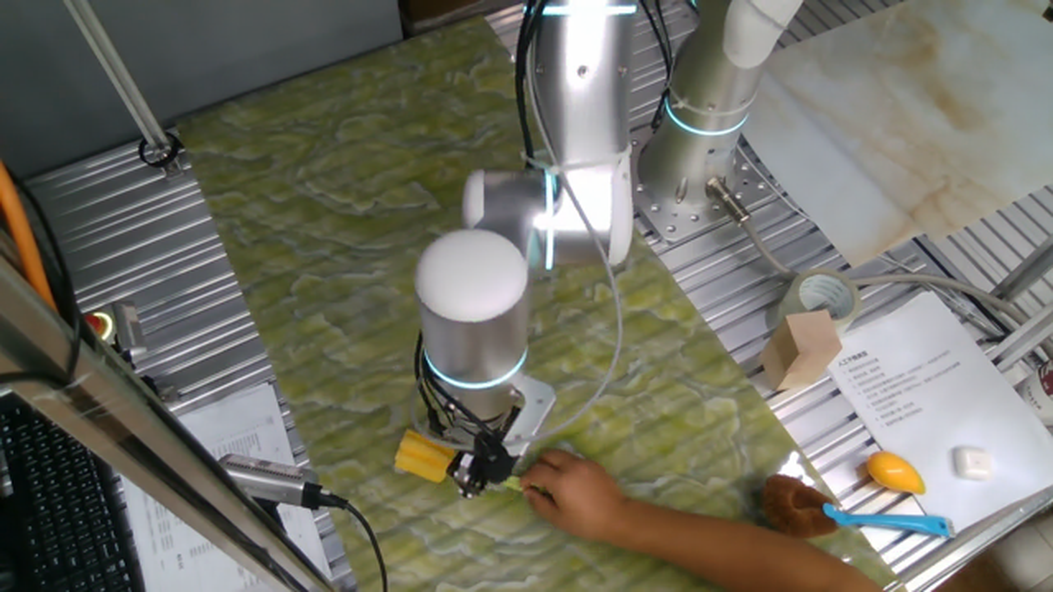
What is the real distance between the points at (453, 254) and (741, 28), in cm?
55.0
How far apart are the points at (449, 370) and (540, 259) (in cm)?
13.3
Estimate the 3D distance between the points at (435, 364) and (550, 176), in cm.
20.8
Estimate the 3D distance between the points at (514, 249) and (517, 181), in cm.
13.2
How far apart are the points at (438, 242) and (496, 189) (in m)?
0.123
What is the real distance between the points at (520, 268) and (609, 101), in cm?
18.5
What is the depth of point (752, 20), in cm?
92.4
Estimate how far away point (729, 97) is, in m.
1.054
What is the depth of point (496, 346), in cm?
65.7
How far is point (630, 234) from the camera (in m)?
0.727
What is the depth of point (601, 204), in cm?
70.8
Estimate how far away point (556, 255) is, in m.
0.728
